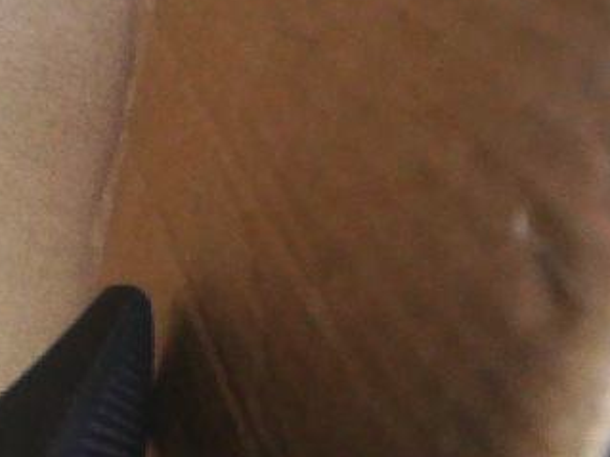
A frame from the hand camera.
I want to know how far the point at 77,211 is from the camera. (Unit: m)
around 0.167 m
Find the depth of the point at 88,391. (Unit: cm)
around 9.3 cm
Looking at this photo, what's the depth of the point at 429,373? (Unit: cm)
around 7.7 cm
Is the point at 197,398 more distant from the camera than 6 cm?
yes
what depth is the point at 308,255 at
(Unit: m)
around 0.094 m
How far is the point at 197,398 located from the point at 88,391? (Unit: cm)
around 2.4 cm
